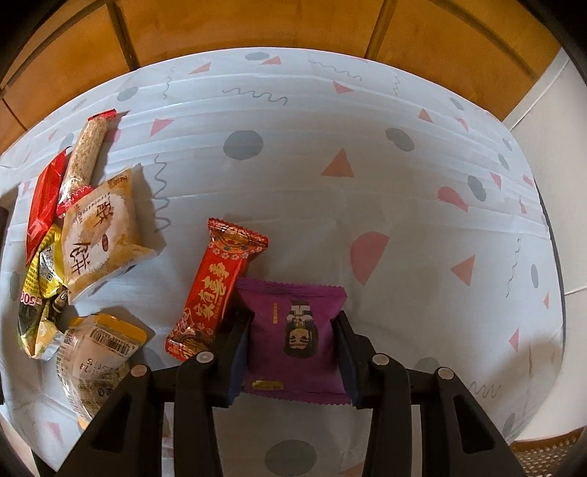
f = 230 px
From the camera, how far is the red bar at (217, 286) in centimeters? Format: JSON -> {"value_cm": 10.8}
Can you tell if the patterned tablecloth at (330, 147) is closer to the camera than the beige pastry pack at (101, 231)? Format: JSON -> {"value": false}
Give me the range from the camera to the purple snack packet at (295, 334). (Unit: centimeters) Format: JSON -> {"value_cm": 10.0}
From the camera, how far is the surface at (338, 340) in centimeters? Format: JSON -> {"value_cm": 9.9}
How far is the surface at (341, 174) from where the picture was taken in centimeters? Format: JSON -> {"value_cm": 15.3}
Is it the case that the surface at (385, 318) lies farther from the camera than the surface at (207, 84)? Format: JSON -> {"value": false}
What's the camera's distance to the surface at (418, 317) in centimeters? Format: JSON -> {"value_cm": 12.9}
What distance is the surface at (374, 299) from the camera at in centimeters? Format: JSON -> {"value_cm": 13.0}
